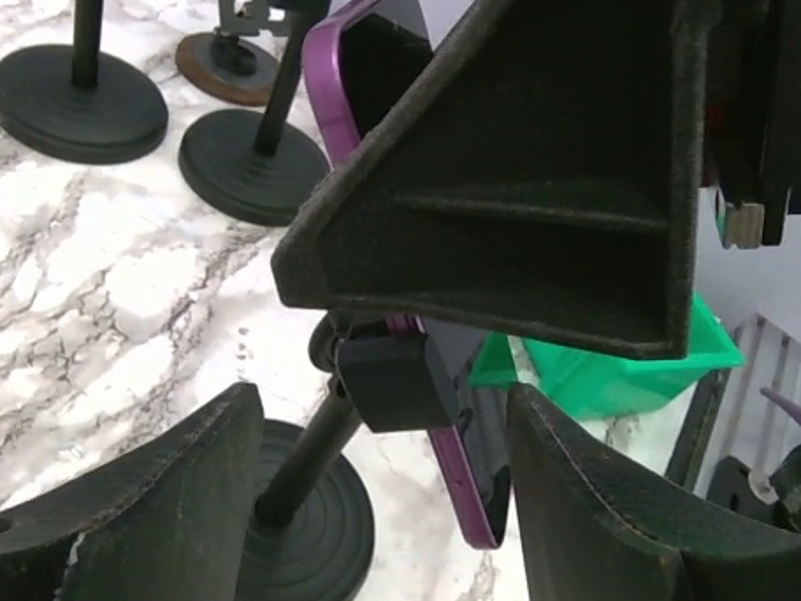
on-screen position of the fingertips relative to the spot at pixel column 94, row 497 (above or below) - Above
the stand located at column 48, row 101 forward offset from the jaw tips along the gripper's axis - 12.2 in
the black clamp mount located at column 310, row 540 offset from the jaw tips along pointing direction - 2.0 in
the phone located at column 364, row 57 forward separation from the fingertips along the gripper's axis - 1.9 in
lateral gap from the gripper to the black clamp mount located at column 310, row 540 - 1.8 in to the left
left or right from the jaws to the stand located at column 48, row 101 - Left
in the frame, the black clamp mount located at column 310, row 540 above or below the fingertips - Below
